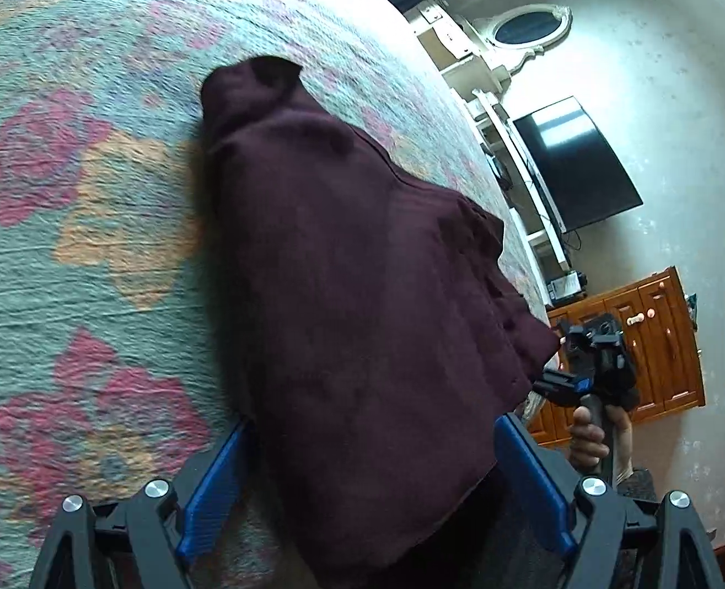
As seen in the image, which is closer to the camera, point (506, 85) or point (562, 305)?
point (562, 305)

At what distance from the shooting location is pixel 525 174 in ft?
5.054

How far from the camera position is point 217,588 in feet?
0.208

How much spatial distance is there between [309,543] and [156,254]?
3.98 inches

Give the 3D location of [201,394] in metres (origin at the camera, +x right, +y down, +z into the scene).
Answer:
(-0.049, 0.029, 0.090)

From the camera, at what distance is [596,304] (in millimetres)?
1127

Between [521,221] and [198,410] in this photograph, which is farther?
[521,221]

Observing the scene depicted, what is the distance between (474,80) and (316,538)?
243.4cm

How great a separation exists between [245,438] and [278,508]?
0.029 metres

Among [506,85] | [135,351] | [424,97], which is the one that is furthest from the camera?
[506,85]

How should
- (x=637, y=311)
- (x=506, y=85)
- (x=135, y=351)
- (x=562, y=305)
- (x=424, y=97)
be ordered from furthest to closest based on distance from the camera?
(x=506, y=85) > (x=562, y=305) > (x=637, y=311) > (x=424, y=97) > (x=135, y=351)

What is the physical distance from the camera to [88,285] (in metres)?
0.070

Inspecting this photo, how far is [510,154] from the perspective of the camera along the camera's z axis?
5.415ft

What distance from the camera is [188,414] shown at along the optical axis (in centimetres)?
8.4

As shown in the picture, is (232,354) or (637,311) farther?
(637,311)

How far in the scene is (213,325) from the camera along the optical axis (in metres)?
0.102

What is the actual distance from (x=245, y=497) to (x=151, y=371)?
48 millimetres

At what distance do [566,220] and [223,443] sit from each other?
175.7 cm

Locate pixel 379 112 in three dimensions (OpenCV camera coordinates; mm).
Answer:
(15, -185, 306)

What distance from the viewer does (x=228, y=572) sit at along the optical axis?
2.70 inches

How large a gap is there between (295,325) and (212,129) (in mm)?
82

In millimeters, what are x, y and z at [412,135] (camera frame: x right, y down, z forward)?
(55, -185, 355)

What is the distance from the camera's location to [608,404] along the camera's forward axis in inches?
11.57
